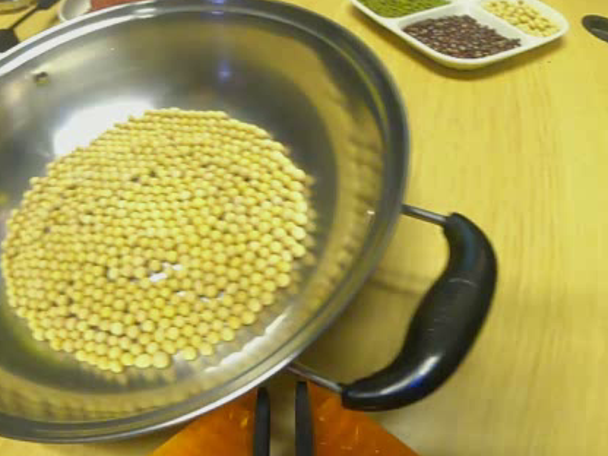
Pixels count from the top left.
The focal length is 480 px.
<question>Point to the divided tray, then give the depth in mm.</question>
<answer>[458, 13], 329 millimetres</answer>
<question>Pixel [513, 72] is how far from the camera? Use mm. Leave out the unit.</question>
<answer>296</answer>
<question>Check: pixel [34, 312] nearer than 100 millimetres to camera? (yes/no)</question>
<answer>no</answer>
